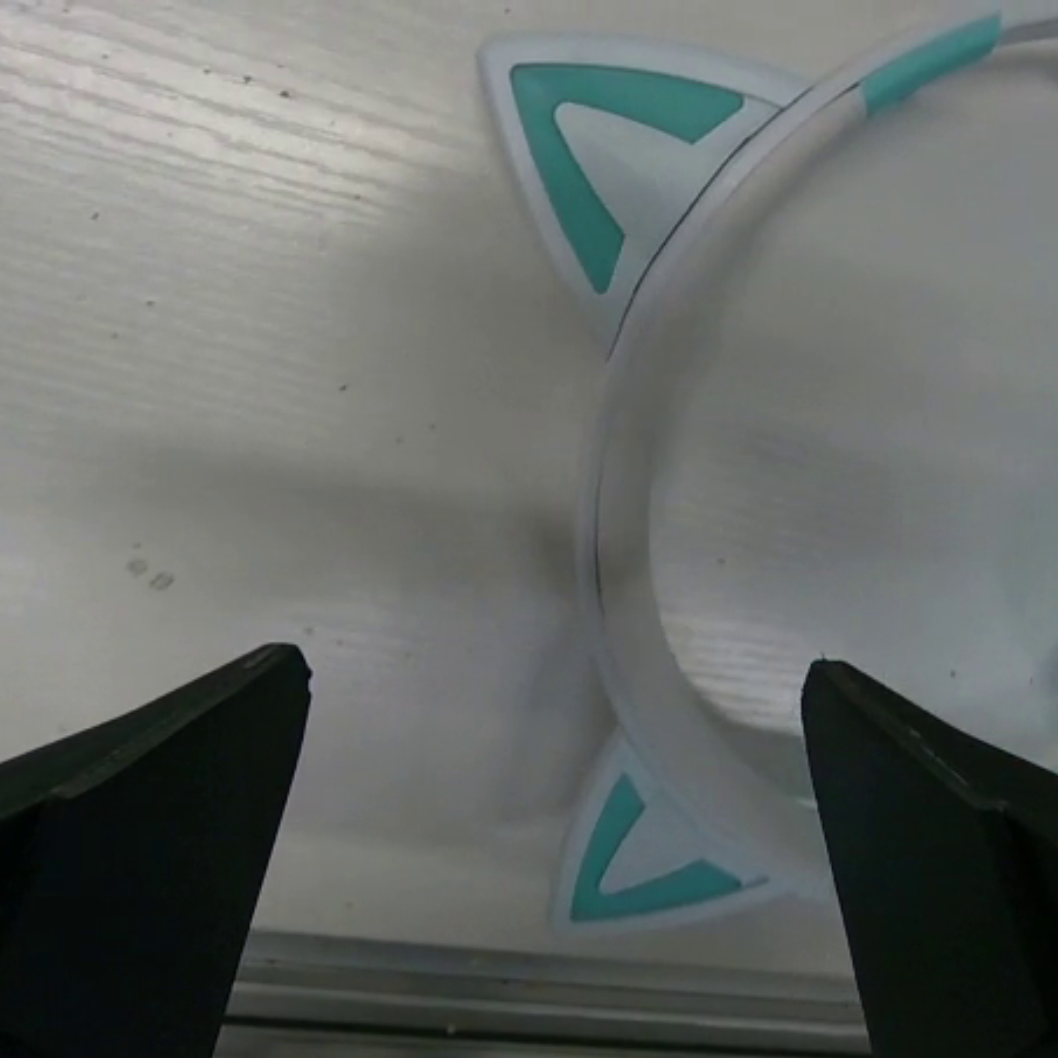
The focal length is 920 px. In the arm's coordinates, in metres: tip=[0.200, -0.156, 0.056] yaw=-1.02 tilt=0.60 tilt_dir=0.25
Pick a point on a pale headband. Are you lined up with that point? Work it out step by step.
Pale headband: pixel (617, 561)
Going straight down, the gripper lands at: (514, 578)
Error right in the image ≈ 0.023 m
Error up in the image ≈ 0.003 m
Image right, in the arm's axes = (cos(yaw), sin(yaw)) = (cos(-1.02), sin(-1.02)) = (0.523, -0.852)
Image up, in the arm's axes = (-sin(yaw), cos(yaw)) = (0.852, 0.523)
Move = error right × image right + error up × image up = 0.023 × (0.523, -0.852) + 0.003 × (0.852, 0.523) = (0.015, -0.018) m
Target = tip + move = (0.200, -0.156) + (0.015, -0.018) = (0.215, -0.174) m
Distance to move = √(0.015² + (-0.018)²) = 0.023 m
Lined up (within 0.02 m)? 0.023 ≥ 0.02, so no
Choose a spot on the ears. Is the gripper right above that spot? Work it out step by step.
Ears: pixel (617, 867)
Going straight down, the gripper lands at: (514, 578)
Error right in the image ≈ 0.018 m
Error up in the image ≈ -0.057 m
Image right, in the arm's axes = (cos(yaw), sin(yaw)) = (cos(-1.02), sin(-1.02)) = (0.523, -0.852)
Image up, in the arm's axes = (-sin(yaw), cos(yaw)) = (0.852, 0.523)
Move = error right × image right + error up × image up = 0.018 × (0.523, -0.852) + (-0.057) × (0.852, 0.523) = (-0.039, -0.045) m
Target = tip + move = (0.200, -0.156) + (-0.039, -0.045) = (0.161, -0.201) m
Distance to move = √((-0.039)² + (-0.045)²) = 0.060 m
Lined up (within 0.02 m)? 0.060 ≥ 0.02, so no
